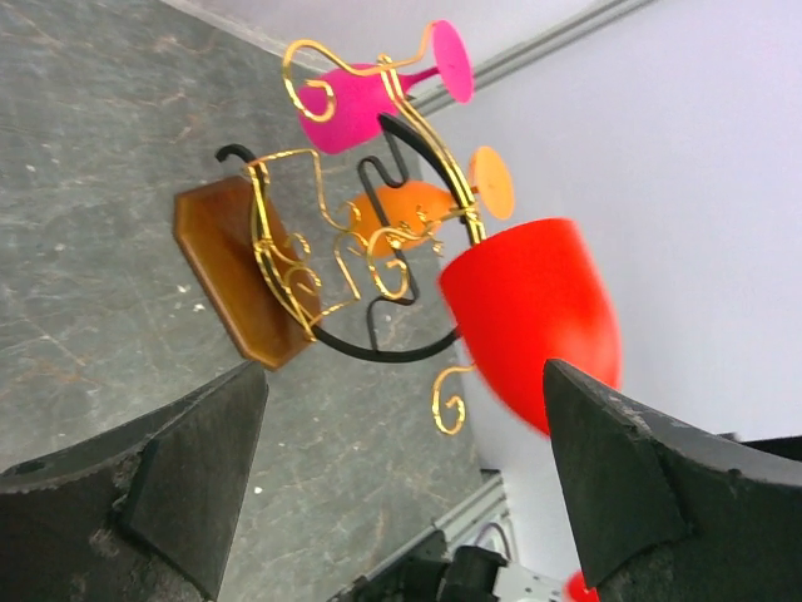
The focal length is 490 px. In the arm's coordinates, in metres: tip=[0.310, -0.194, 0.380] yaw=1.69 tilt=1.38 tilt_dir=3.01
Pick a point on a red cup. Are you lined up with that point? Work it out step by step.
Red cup: at (524, 294)
Going straight down, the gripper lands at: (14, 440)
Offset right in the image ≈ 0.097 m
Offset up in the image ≈ 0.054 m
Image right, in the arm's axes = (cos(yaw), sin(yaw)) = (cos(1.69), sin(1.69)) = (-0.119, 0.993)
Image up, in the arm's axes = (-sin(yaw), cos(yaw)) = (-0.993, -0.119)
Move = offset right × image right + offset up × image up = 0.097 × (-0.119, 0.993) + 0.054 × (-0.993, -0.119) = (-0.065, 0.090) m
Goal = tip + move = (0.310, -0.194) + (-0.065, 0.090) = (0.245, -0.104) m
Distance to move = √((-0.065)² + 0.090²) = 0.111 m
Lined up (within 0.02 m)? 0.111 ≥ 0.02, so no
